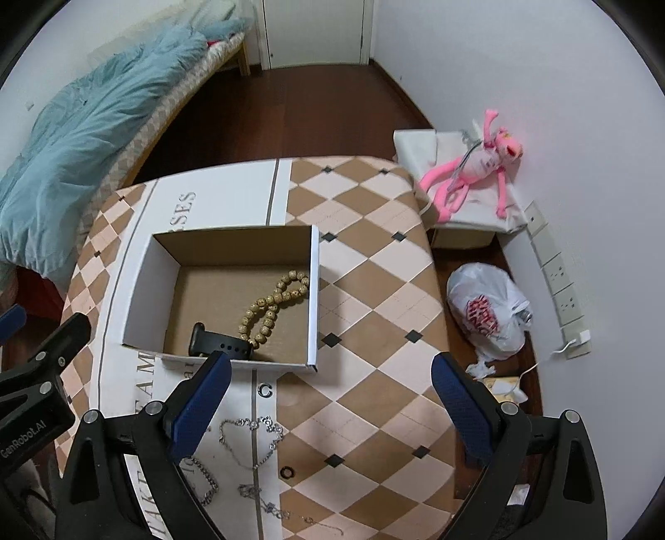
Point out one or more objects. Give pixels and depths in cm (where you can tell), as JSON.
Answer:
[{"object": "thick chain", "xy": [210, 479]}, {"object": "pink plush toy", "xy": [477, 162], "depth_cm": 61.8}, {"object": "black watch", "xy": [220, 342], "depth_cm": 19.4}, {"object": "table", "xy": [374, 290], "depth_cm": 27.2}, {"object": "small dark ring", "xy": [287, 472]}, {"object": "plastic bag", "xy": [486, 315], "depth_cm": 53.3}]

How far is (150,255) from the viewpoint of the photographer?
0.219 meters

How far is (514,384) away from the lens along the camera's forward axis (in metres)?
0.521

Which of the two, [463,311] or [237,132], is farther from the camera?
[237,132]

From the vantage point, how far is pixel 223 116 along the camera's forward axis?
4.033 feet

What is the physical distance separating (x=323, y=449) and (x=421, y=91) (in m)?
1.535

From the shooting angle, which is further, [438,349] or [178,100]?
[178,100]

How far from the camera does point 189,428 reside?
0.065 metres

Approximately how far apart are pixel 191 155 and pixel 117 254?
106.0cm

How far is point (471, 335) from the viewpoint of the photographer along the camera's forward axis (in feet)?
2.030

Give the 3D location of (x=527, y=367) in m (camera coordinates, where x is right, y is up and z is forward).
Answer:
(0.617, -0.266, 0.595)

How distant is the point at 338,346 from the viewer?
0.247m

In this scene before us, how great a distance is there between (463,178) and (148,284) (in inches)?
32.29

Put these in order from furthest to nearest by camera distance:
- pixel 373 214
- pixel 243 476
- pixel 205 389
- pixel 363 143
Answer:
pixel 363 143 → pixel 373 214 → pixel 243 476 → pixel 205 389

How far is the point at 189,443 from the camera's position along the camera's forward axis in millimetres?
63

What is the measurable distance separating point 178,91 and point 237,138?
1.636 feet

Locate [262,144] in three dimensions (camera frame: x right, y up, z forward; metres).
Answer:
(-0.330, 0.670, 1.080)

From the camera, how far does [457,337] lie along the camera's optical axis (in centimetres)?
68.5
